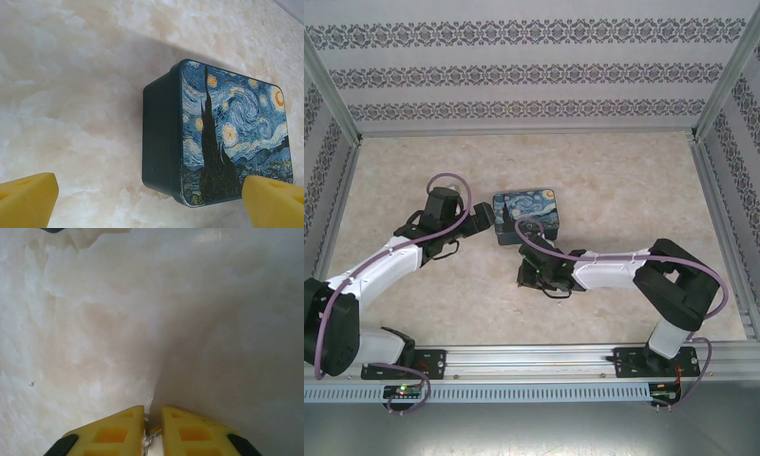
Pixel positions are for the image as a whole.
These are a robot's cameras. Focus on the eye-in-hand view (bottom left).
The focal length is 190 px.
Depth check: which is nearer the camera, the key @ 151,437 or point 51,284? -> The key @ 151,437.
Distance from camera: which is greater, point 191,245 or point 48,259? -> Point 48,259.
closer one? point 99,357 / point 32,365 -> Point 99,357.
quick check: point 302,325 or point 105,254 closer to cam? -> Point 302,325.
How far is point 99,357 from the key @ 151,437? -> Approximately 5.1 cm.
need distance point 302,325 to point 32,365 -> Approximately 16.5 cm.
